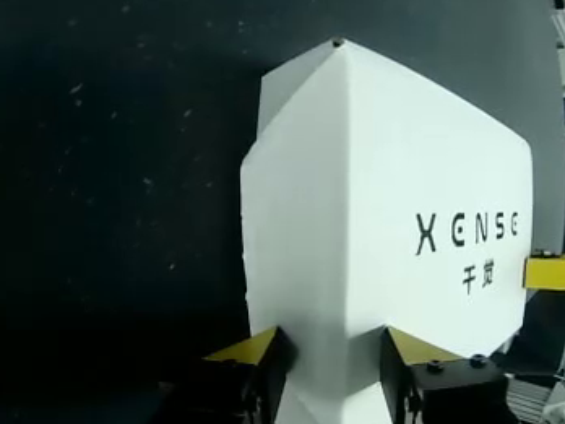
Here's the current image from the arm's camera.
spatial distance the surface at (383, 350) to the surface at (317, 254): 4.1 cm
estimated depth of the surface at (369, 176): 9.9 cm
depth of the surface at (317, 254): 10.1 cm
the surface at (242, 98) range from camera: 12.0 cm
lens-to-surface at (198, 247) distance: 11.5 cm
